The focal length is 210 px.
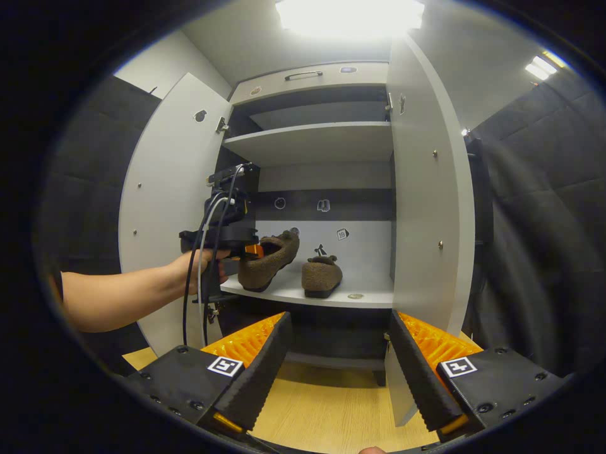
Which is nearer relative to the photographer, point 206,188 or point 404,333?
point 404,333

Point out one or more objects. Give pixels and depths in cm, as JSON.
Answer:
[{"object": "shoe cabinet", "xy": [317, 142], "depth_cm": 52.0}]

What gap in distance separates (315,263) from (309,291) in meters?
0.07

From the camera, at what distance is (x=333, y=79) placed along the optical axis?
41.1cm

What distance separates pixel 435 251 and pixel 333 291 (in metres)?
0.34

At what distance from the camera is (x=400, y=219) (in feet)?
1.06

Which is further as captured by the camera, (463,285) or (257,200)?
(257,200)

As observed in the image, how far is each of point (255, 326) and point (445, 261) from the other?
0.16 metres

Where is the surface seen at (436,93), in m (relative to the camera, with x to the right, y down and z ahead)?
(0.113, -0.146, 0.117)

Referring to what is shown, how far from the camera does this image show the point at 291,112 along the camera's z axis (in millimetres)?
572

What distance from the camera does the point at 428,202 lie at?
0.18m

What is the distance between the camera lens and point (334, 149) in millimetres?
556

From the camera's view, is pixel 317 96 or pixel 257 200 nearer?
pixel 317 96

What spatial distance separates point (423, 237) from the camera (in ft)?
0.64

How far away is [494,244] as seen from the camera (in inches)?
25.26

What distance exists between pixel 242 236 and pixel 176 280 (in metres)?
0.13

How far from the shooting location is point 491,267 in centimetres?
64.9

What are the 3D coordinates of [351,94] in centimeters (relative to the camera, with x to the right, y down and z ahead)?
(11.4, -43.2, 44.7)
